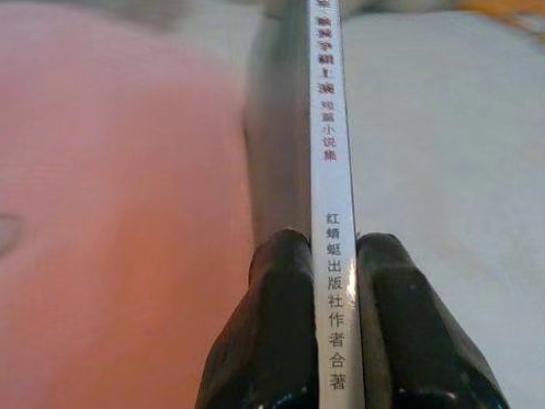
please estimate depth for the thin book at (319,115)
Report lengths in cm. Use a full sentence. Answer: The thin book at (319,115) is at a depth of 9.9 cm.
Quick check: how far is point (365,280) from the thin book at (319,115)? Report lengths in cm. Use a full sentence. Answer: Point (365,280) and the thin book at (319,115) are 3.9 cm apart.
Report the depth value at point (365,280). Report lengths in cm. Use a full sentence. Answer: Point (365,280) appears at a camera distance of 7.9 cm.
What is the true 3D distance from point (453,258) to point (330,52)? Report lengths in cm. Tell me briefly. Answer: Straight-line distance, point (453,258) to point (330,52): 28.1 cm.
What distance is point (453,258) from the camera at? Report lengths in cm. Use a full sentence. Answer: Relative to the camera, point (453,258) sits at a depth of 34.4 cm.
